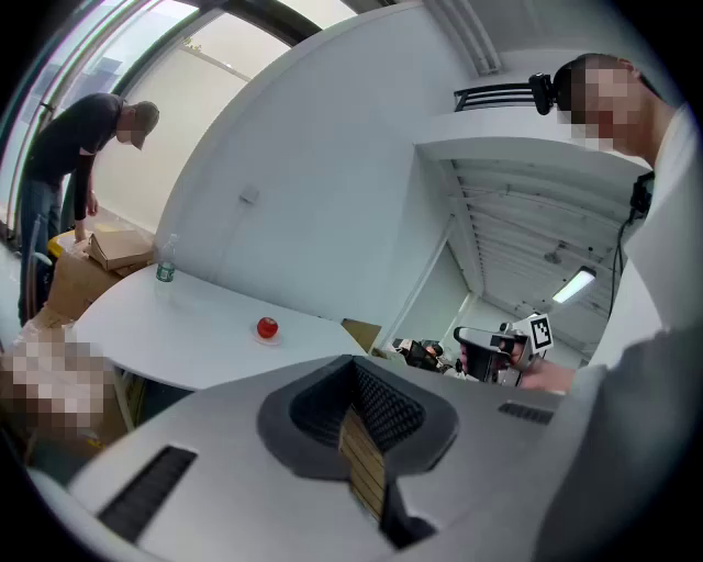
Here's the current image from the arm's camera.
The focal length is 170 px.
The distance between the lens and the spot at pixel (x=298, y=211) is 0.87 m.
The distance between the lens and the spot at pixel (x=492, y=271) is 3.09 m.
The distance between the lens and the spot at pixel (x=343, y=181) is 0.95 m.
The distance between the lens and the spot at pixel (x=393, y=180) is 1.16 m.
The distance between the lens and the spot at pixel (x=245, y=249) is 0.78 m.
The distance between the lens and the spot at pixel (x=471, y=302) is 4.59 m.
